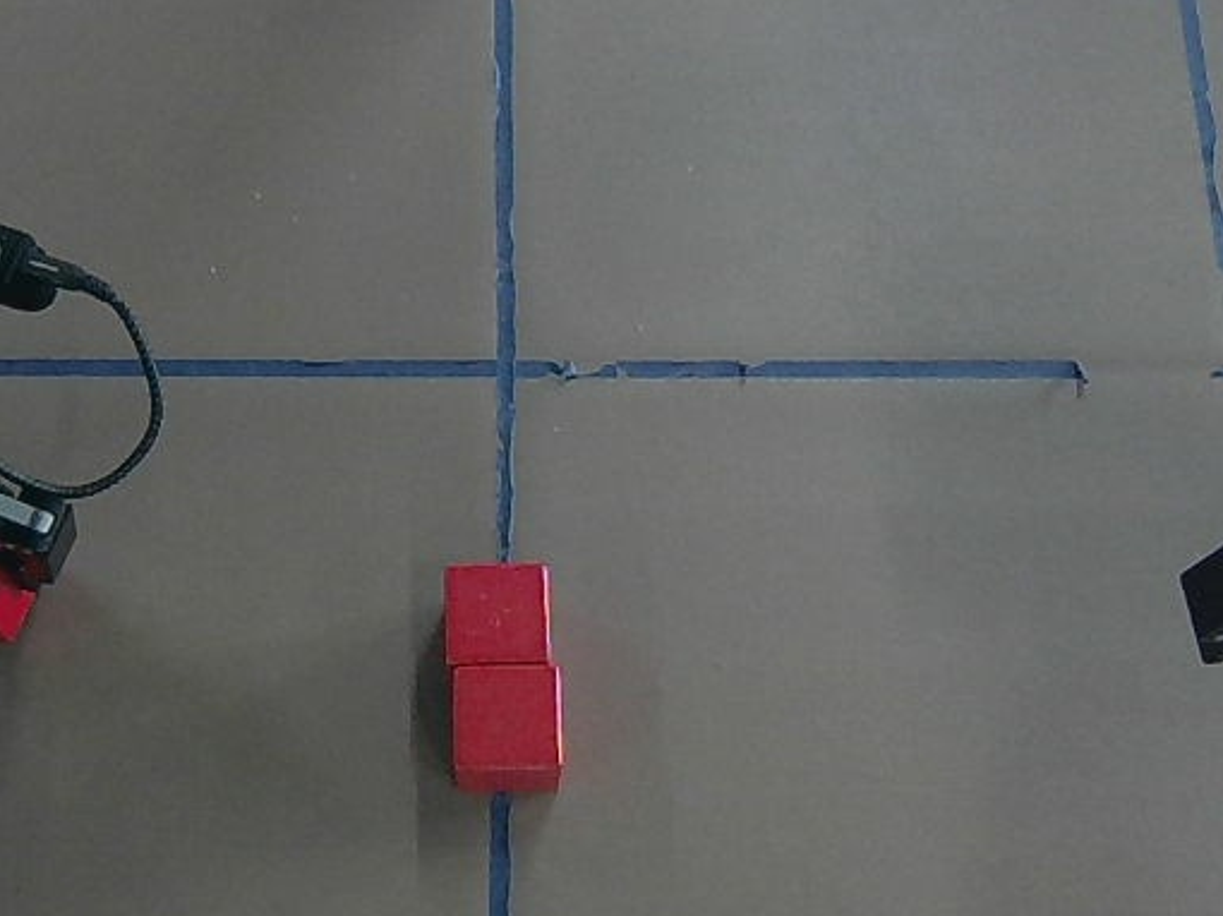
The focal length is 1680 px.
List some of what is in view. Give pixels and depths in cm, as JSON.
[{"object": "red block from side", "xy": [507, 718], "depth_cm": 77.9}, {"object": "red block", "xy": [495, 610], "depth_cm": 79.4}]
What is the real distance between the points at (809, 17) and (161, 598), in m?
0.501
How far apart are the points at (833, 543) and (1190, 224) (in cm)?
28.7
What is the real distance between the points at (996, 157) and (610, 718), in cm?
39.4
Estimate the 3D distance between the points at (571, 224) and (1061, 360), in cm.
27.6
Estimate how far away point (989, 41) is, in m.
0.976
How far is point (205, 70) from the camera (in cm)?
97.0
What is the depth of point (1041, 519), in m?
0.866
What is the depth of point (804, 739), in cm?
82.7
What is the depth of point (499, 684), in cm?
78.2
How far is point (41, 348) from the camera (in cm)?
90.0
